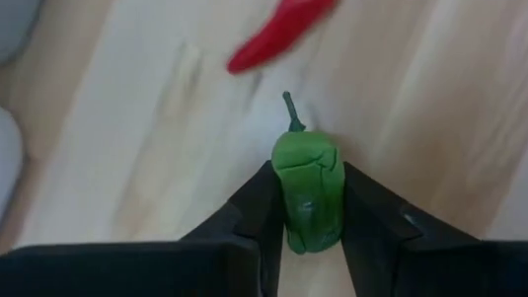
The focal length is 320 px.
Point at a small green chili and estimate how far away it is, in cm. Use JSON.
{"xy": [306, 191], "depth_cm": 9.0}
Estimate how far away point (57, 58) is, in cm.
15.3
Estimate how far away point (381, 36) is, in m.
0.114
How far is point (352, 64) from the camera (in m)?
0.116
